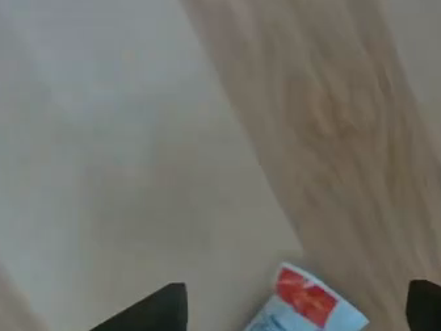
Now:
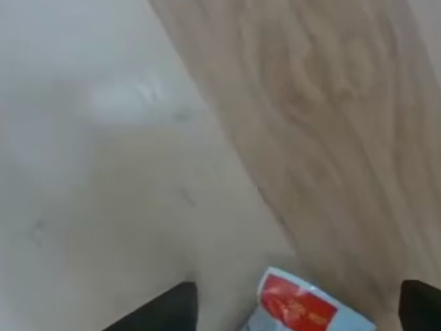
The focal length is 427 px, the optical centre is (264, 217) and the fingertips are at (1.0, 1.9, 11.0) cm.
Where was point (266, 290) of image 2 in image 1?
[280, 280]
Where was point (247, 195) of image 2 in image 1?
[268, 203]
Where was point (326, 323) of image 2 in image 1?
[327, 312]
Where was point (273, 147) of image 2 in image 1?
[291, 166]
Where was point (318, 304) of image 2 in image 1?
[321, 295]
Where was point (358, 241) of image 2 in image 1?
[356, 245]
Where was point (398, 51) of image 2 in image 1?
[392, 95]
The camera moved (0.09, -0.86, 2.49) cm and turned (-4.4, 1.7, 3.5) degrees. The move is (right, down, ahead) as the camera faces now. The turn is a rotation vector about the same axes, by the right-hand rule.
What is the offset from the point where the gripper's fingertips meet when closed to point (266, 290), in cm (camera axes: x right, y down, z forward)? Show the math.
In image 1: (280, 280)
Lens distortion: small
Without the rotation = (280, 280) rotated by (4.4, -1.7, -3.5) degrees = (270, 246)
Disparity in y = 246 - 290 = -44 px
Pixels from centre = 246 - 217 = 29 px
Depth = (focal length × move down - pixels from centre × move ahead) / disparity = (427 × (-0.86) - 29 × 2.49) / (-44) = (-367.22 - 72.21) / (-44) = -439.43 / (-44) = 10.0 cm
Right of the camera = (x - centre x) × depth / focal length = (266 - 264) × 10.0 / 427 = 0.0 cm
Down from the camera = (y - centre y) × depth / focal length = (290 - 217) × 10.0 / 427 = 1.7 cm
From the fingertips = (right, down, depth) - fingertips = (0.0, 1.7, 10.0) - (1.0, 1.9, 11.0) = (-1.0, -0.2, -1.0) cm
Between the fingers? yes
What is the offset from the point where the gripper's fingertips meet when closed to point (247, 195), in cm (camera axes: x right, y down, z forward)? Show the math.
In image 1: (268, 203)
Lens distortion: small
Without the rotation = (268, 203) rotated by (4.4, -1.7, -3.5) degrees = (253, 170)
Disparity in y = 170 - 195 = -25 px
Pixels from centre = 170 - 217 = -47 px
Depth = (focal length × move down - pixels from centre × move ahead) / disparity = (427 × (-0.86) - (-47) × 2.49) / (-25) = (-367.22 - (-117.03)) / (-25) = -250.19 / (-25) = 10.0 cm
Right of the camera = (x - centre x) × depth / focal length = (247 - 264) × 10.0 / 427 = -0.4 cm
Down from the camera = (y - centre y) × depth / focal length = (195 - 217) × 10.0 / 427 = -0.5 cm
From the fingertips = (right, down, depth) - fingertips = (-0.4, -0.5, 10.0) - (1.0, 1.9, 11.0) = (-1.4, -2.4, -1.0) cm
Between the fingers? no
